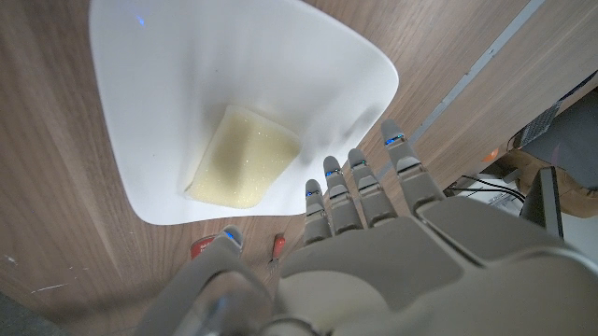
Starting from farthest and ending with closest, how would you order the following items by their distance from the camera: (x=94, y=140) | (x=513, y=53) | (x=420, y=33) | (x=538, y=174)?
(x=538, y=174)
(x=513, y=53)
(x=420, y=33)
(x=94, y=140)

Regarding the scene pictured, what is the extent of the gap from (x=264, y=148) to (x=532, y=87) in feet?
1.25

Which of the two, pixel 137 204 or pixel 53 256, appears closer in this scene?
pixel 137 204

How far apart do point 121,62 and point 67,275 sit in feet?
1.01

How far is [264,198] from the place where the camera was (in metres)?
0.24

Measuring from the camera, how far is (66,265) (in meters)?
0.25

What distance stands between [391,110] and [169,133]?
0.711 feet

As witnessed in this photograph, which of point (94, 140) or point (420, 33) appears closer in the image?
point (94, 140)

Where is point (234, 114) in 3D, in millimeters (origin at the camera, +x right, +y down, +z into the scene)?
(-50, -45, 157)

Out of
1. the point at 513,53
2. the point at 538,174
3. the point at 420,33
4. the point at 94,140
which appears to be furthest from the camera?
the point at 538,174

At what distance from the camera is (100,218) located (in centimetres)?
21.2

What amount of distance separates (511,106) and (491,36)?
0.17m

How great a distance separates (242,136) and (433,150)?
0.31 m

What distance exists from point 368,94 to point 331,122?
0.04 meters

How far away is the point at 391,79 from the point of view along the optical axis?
0.17 meters

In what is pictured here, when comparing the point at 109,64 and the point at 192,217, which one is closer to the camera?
the point at 109,64

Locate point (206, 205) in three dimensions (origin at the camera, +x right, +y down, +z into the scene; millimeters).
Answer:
(-99, 27, 218)

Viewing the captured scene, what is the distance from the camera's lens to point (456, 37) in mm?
189

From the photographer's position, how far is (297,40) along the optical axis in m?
0.14

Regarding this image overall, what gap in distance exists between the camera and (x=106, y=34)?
0.329 feet

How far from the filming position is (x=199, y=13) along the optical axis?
11.4 centimetres

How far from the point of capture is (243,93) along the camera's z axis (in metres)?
0.15

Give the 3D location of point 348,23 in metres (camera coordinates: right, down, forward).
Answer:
(0.035, -0.103, 0.150)
